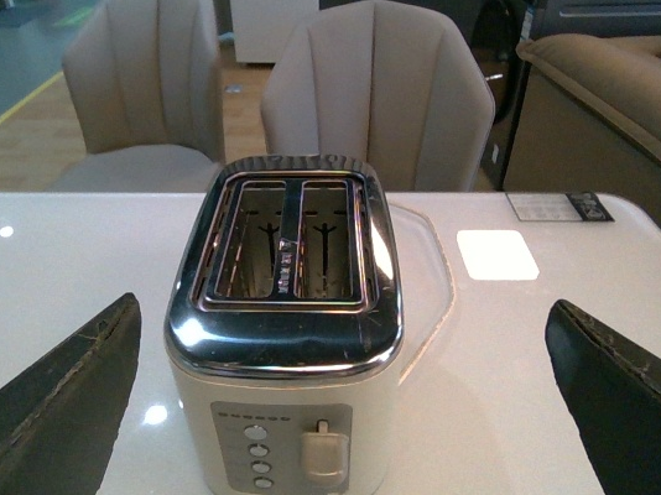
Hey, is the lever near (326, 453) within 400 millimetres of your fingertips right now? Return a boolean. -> true
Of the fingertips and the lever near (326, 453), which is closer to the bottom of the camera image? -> the lever near (326, 453)
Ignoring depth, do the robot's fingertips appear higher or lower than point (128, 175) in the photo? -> lower
